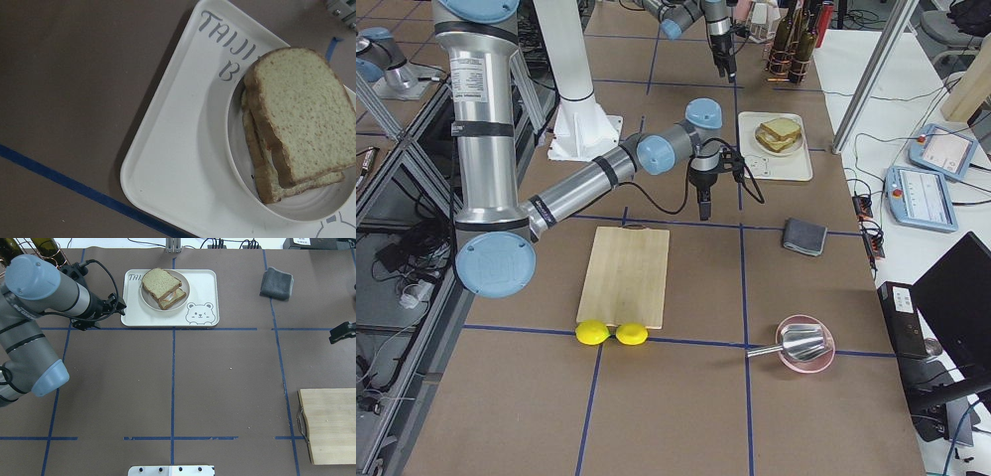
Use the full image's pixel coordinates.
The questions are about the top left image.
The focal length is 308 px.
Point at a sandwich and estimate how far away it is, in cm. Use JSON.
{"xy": [299, 119], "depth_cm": 31.5}
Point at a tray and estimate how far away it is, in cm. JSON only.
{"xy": [170, 173], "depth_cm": 32.9}
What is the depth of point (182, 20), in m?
0.36
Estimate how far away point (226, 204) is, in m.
0.34
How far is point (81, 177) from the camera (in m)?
0.30
